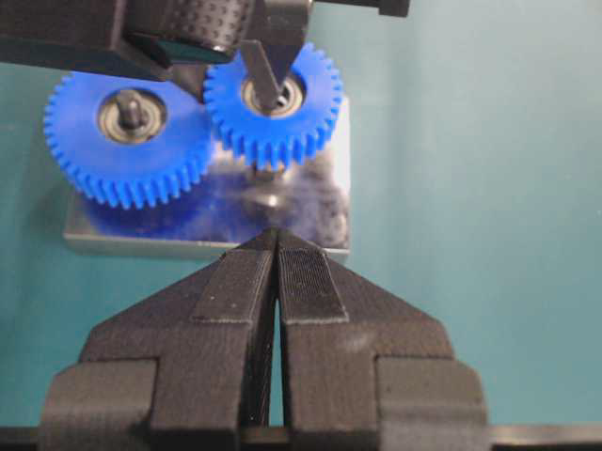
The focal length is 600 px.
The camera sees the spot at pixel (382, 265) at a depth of 33.2 centimetres.
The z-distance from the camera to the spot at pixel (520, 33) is 41.5 centimetres.
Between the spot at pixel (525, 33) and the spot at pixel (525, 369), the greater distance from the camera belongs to the spot at pixel (525, 33).
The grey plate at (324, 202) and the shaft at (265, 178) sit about 3.3 centimetres from each other.
